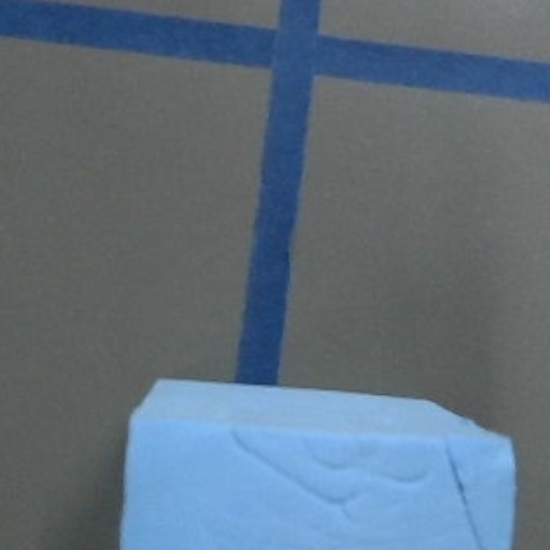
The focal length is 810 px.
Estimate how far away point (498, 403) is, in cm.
18.4
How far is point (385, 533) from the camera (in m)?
0.126
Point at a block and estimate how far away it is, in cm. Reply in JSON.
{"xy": [287, 505], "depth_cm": 12.6}
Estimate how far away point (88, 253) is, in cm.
18.4
